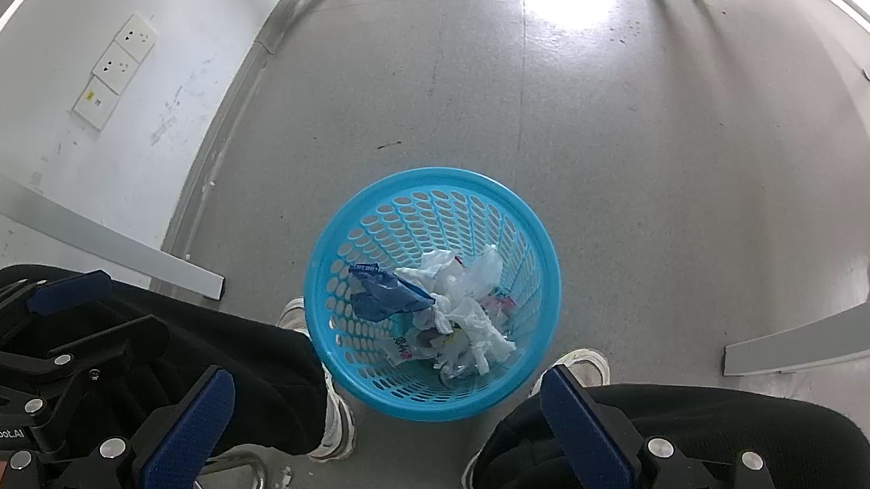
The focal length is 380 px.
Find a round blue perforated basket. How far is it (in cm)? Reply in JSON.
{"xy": [415, 212], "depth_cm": 48.4}
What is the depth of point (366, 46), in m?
0.879
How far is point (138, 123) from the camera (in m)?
0.652
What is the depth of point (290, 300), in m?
0.714
